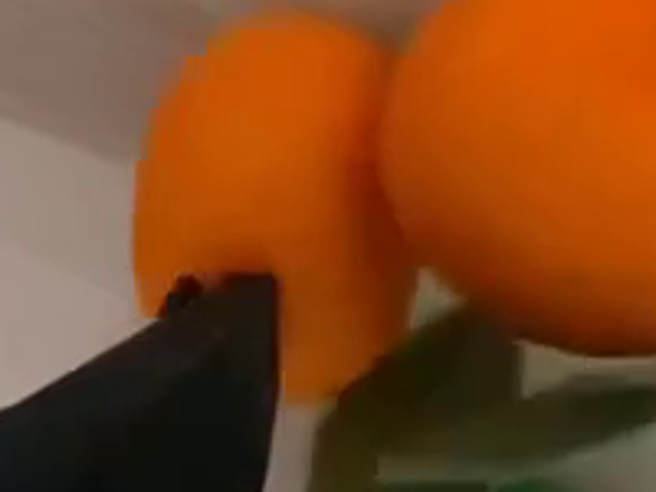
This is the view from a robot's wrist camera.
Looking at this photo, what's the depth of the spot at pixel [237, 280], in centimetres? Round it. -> 11
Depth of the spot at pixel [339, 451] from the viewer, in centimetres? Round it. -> 13
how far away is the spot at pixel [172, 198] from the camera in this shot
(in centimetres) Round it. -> 12
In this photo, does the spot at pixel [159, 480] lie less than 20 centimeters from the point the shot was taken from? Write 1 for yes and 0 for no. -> 1
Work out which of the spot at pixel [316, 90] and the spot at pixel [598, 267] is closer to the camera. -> spot at pixel [598, 267]
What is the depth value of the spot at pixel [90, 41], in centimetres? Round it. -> 14
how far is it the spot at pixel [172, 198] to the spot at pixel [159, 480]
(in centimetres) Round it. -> 4
